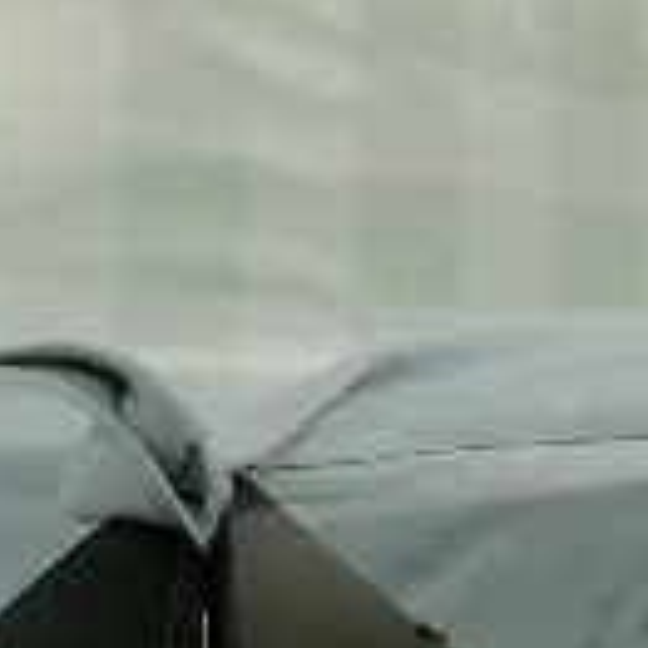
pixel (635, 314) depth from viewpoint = 42.5 cm.
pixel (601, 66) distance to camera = 42.7 cm.
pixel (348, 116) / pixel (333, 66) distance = 1.6 cm.
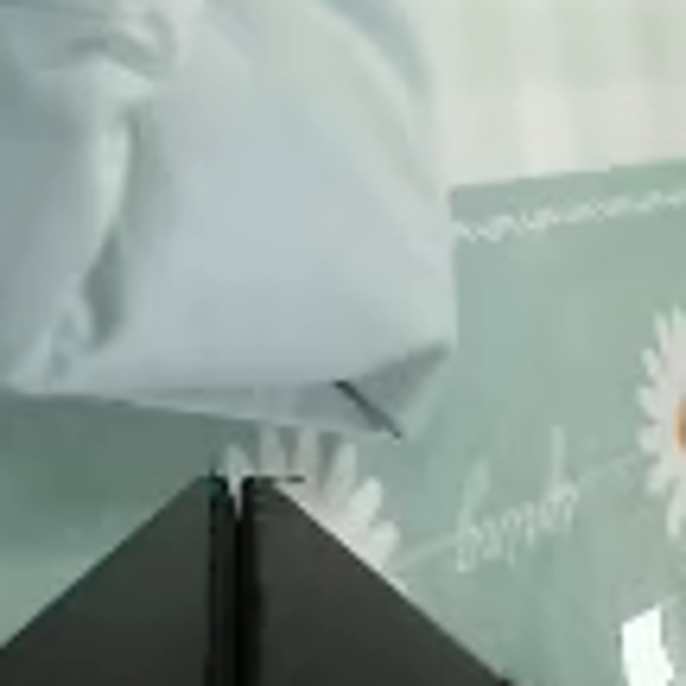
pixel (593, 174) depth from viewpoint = 69.2 cm.
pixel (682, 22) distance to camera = 77.5 cm.
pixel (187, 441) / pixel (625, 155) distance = 32.1 cm.
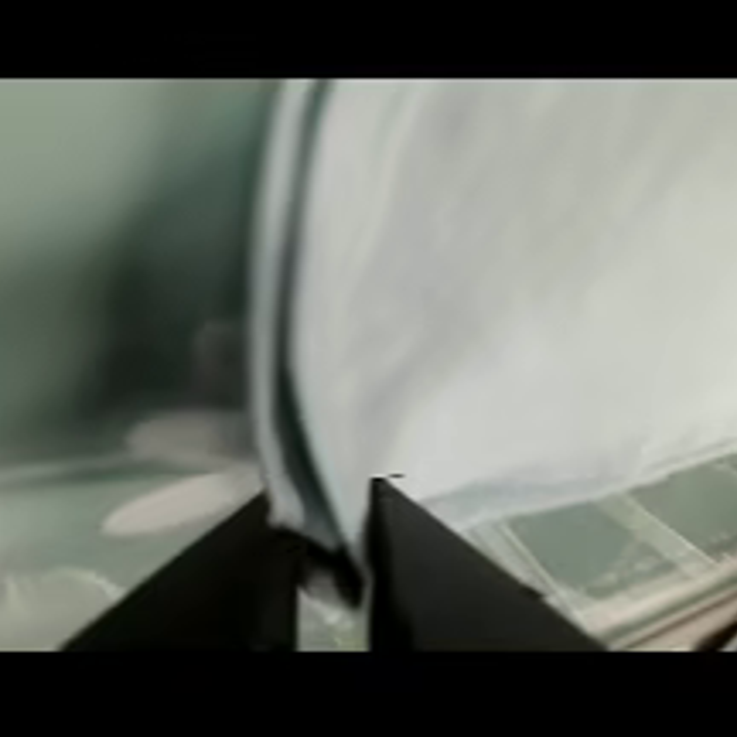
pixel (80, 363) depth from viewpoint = 12.7 cm.
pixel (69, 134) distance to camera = 10.3 cm.
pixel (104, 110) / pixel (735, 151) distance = 13.6 cm.
